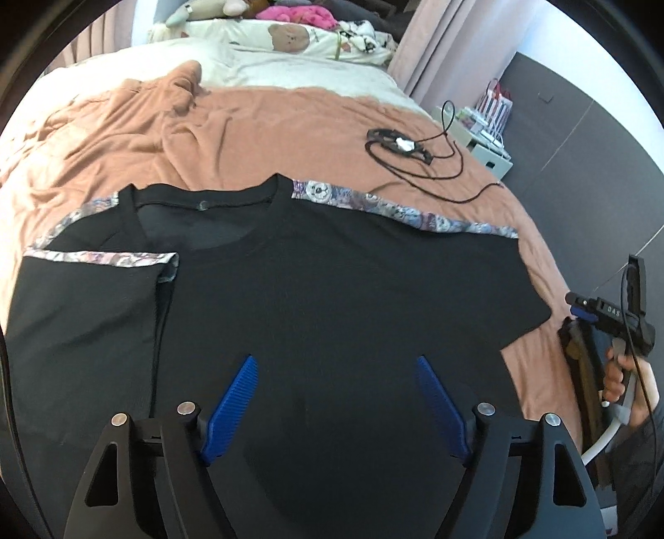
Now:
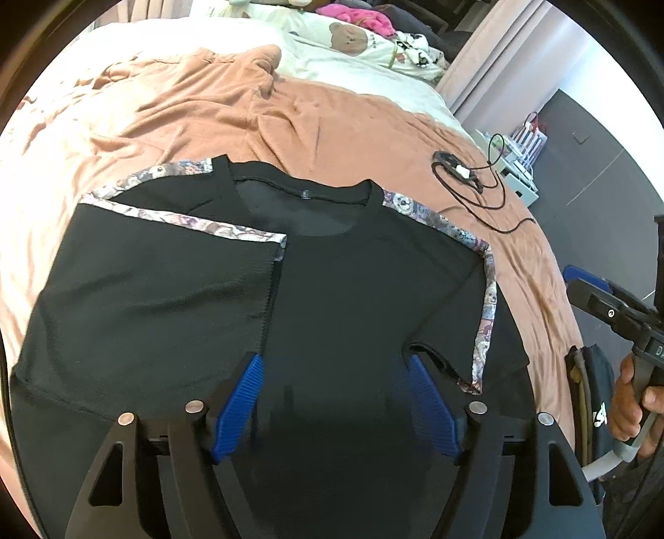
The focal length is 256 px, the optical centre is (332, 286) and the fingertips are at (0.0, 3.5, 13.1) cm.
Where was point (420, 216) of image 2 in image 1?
[341, 201]
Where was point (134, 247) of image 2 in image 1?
[59, 289]
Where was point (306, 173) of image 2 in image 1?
[207, 183]
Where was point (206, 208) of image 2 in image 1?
[112, 241]
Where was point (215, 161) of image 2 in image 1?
[121, 193]
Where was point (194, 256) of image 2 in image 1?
[98, 290]
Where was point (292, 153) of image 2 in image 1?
[194, 166]
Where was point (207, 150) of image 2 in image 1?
[120, 182]
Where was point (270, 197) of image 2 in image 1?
[166, 217]
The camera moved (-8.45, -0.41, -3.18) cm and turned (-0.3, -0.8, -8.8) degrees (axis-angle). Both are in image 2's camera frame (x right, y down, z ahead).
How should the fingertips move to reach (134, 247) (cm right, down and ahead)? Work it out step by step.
Same point in image 1: (59, 289)
Lens distortion: too large to triangulate
Estimated depth ≈ 16.7 cm
Right of the camera ≈ -16.8 cm
Down from the camera ≈ -3.3 cm
Offset = (right, down, depth) - fingertips = (-16.8, -3.3, 16.7) - (0.0, 3.5, 13.1) = (-16.8, -6.8, 3.6) cm
Would closing now pinch that exact spot? no
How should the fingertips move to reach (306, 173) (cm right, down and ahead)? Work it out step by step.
Same point in image 1: (207, 183)
Lens distortion: too large to triangulate
Estimated depth ≈ 26.9 cm
Right of the camera ≈ -3.0 cm
Down from the camera ≈ -12.8 cm
Offset = (right, down, depth) - fingertips = (-3.0, -12.8, 26.9) - (0.0, 3.5, 13.1) = (-3.0, -16.3, 13.8) cm
Would closing now pinch that exact spot? no
